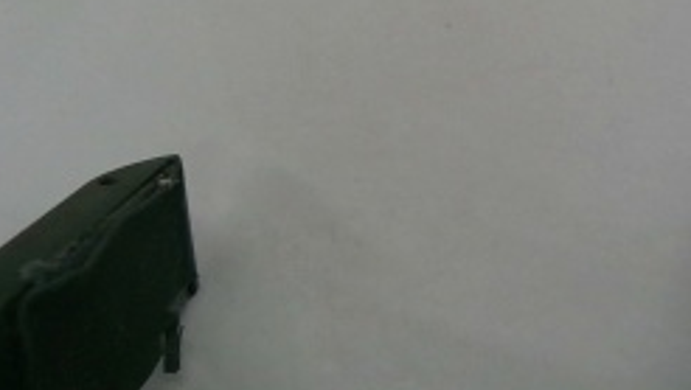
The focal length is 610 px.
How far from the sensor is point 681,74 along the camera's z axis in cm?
10.7

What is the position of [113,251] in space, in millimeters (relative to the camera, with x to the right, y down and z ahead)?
(-25, 6, 71)

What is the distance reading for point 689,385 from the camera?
88 mm

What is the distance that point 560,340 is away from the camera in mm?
93

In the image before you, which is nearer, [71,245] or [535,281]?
[71,245]

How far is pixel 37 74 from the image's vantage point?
0.124 m

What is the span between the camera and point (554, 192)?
10.1 cm

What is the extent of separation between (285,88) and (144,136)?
26 millimetres

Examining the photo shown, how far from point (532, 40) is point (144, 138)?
7.4 centimetres

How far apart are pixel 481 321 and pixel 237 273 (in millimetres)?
40

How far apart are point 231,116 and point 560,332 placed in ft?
0.224

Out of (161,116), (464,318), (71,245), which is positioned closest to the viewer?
(71,245)

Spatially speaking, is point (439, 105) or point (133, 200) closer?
point (133, 200)

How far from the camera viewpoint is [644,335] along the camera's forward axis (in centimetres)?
9.2

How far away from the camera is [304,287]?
10.1 cm

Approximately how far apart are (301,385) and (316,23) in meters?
0.067

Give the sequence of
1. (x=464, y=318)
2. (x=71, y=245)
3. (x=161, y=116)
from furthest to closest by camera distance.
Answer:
(x=161, y=116), (x=464, y=318), (x=71, y=245)

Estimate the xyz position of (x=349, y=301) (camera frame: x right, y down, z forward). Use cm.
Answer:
(0.1, 1.7, 9.9)

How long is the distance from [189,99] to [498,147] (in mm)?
58

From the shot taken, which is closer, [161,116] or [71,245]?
[71,245]

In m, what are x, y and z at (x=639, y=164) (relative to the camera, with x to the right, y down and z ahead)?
(0.052, -0.005, 0.102)

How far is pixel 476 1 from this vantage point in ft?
0.387

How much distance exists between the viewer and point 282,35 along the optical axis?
0.120m
